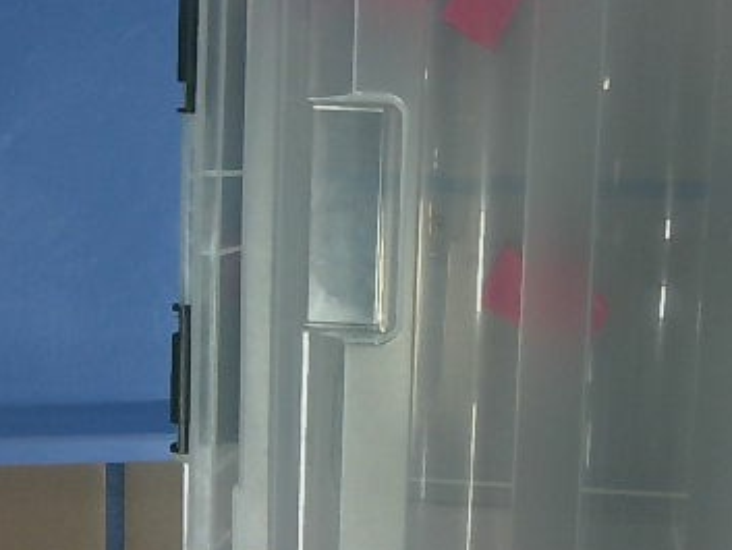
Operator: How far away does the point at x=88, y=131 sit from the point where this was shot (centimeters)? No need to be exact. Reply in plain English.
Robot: The z-distance from the camera to the point at x=88, y=131 is 51 centimetres.
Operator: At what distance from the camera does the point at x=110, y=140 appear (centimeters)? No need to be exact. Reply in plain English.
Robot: The point at x=110, y=140 is at a depth of 51 centimetres.
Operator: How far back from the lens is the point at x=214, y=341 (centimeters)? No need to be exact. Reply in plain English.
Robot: The distance from the camera to the point at x=214, y=341 is 31 centimetres.
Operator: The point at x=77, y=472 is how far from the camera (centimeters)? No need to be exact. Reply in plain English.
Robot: The point at x=77, y=472 lies at roughly 55 centimetres from the camera.
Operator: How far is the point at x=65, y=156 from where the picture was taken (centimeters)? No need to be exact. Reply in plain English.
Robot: By my estimate, the point at x=65, y=156 is 52 centimetres from the camera.
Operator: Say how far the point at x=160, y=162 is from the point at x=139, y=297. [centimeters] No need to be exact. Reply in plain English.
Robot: The point at x=139, y=297 lies at a distance from the point at x=160, y=162 of about 7 centimetres.
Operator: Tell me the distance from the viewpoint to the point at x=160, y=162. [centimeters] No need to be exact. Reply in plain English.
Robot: The depth of the point at x=160, y=162 is 51 centimetres.
